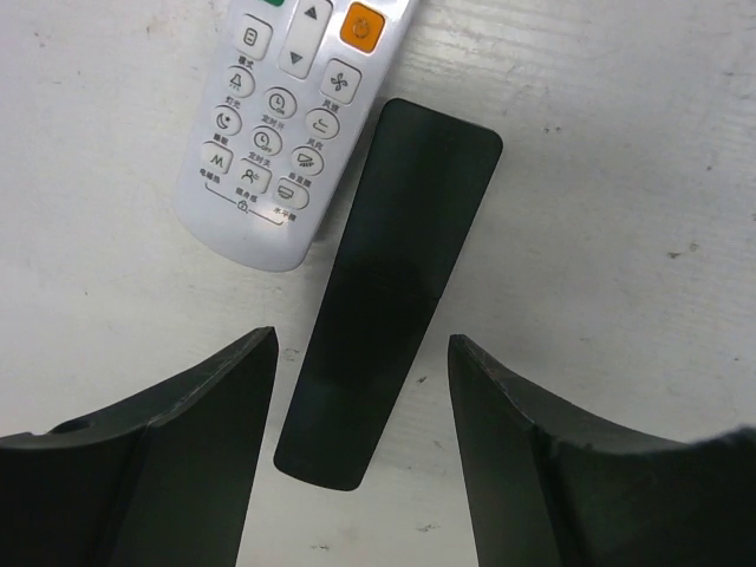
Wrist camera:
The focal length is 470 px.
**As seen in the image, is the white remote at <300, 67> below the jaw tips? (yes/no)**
no

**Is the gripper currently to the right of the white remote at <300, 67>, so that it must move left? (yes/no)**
yes

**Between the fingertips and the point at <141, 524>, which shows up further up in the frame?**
the fingertips

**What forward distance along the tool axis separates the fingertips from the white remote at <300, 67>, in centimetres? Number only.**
4.2

